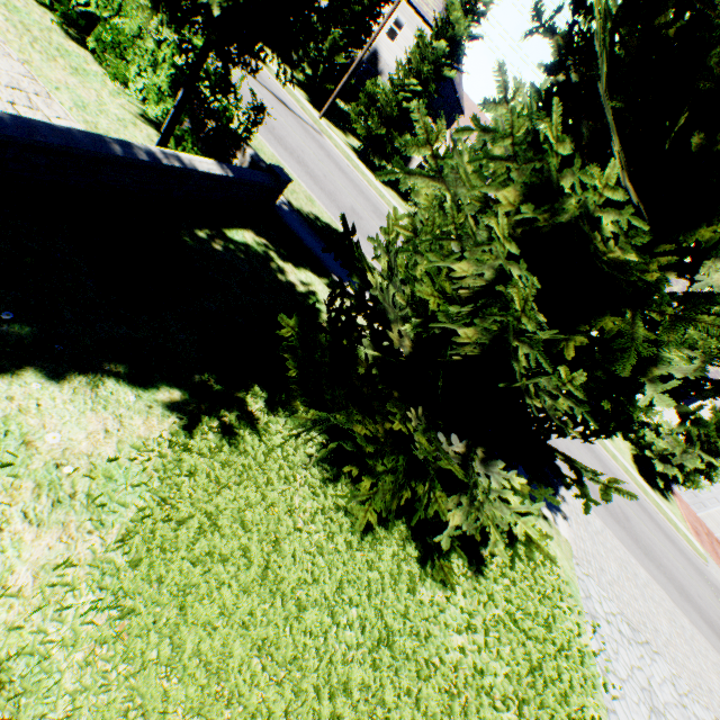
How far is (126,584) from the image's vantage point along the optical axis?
2664 mm

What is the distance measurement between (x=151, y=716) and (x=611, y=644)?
28.8ft

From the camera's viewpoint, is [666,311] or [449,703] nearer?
[666,311]

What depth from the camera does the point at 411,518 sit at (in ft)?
16.7

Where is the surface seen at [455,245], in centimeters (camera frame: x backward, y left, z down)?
(-518, -137, -164)

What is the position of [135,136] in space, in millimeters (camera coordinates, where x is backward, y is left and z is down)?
(-6551, 4084, -4064)

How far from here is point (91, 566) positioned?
263cm

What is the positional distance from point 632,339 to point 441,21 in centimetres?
2469

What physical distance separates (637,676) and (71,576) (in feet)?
33.1

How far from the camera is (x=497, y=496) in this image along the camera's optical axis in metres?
4.13

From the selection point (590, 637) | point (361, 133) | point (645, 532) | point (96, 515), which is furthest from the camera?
point (361, 133)

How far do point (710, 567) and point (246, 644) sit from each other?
29.0 m

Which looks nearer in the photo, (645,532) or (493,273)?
(493,273)

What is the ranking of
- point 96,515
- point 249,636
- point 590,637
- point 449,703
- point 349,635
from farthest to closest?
point 590,637, point 449,703, point 349,635, point 249,636, point 96,515

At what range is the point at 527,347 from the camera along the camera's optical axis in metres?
2.62

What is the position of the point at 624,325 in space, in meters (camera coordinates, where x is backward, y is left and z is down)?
(-2.62, -1.93, -0.25)

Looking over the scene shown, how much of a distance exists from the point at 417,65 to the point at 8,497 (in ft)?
81.8

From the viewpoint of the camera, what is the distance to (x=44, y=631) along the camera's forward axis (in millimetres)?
2283

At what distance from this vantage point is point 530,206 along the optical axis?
8.71ft

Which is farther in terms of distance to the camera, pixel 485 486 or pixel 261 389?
pixel 261 389

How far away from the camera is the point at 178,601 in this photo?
2.80 metres

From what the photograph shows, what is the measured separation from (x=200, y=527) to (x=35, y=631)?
119cm

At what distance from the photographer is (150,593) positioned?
2.73 m
